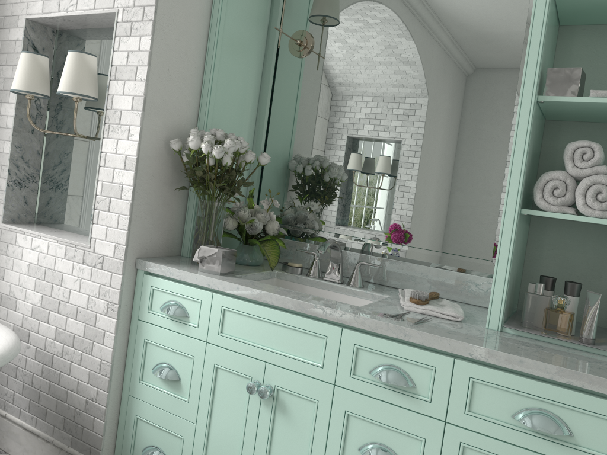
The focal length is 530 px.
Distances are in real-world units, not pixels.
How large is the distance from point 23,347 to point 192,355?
1.05 m

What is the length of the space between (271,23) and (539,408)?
231 centimetres

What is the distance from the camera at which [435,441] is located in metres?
1.72

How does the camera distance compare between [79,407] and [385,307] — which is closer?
[385,307]

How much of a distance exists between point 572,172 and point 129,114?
1827 mm

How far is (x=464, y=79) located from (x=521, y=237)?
2.61ft

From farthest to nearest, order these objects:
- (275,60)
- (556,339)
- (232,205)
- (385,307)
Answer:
(275,60) → (232,205) → (385,307) → (556,339)

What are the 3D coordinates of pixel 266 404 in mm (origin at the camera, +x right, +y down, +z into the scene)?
(-144, 774, 2042)

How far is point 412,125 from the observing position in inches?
99.9

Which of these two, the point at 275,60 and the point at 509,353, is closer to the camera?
the point at 509,353

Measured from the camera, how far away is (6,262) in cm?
276

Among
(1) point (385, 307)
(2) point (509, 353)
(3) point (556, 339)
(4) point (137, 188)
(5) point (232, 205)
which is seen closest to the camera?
(2) point (509, 353)

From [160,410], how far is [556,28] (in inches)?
92.0

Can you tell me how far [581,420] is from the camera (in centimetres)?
153

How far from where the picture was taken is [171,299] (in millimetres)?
2308

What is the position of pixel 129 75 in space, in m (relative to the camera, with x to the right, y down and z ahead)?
(-0.78, -0.59, 2.37)

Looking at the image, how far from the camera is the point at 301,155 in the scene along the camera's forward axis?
2.84 metres

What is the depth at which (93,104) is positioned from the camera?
2747mm

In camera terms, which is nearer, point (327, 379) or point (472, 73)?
point (327, 379)

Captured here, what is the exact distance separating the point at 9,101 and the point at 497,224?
2552 mm

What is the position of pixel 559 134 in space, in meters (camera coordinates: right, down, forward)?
(1.09, -0.30, 2.23)

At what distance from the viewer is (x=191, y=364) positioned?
7.34ft

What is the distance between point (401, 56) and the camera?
8.47ft
